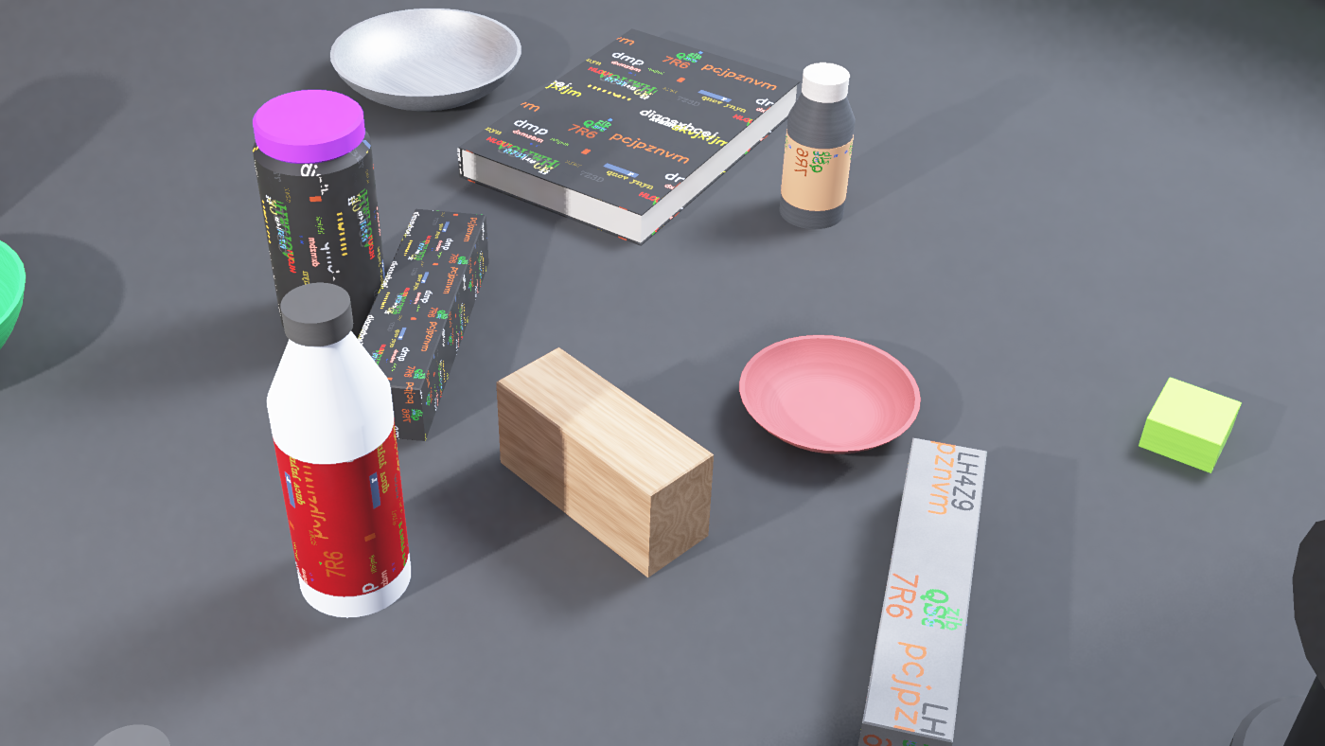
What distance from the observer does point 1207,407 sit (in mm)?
853

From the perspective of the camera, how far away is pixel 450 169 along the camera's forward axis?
3.509 ft

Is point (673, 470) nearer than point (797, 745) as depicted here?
No

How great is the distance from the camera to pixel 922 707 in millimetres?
658

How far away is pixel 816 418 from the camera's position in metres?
0.863

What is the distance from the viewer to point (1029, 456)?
849 millimetres

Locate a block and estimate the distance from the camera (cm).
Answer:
[1190, 424], 84.1 cm

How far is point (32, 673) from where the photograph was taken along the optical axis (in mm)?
709

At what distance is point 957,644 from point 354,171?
0.418m

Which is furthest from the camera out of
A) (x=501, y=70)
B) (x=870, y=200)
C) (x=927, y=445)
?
(x=501, y=70)

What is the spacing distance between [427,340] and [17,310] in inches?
9.29

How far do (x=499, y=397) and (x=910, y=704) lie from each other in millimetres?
277

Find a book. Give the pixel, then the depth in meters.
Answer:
[629,134], 1.066 meters

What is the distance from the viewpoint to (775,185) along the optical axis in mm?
1066

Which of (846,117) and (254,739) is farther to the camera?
(846,117)

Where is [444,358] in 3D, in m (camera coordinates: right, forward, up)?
(-0.128, 0.872, 0.009)

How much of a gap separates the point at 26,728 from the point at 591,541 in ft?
0.935

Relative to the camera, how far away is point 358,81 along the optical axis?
1.141 meters

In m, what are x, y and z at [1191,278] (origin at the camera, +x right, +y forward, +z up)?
(0.351, 0.990, 0.063)
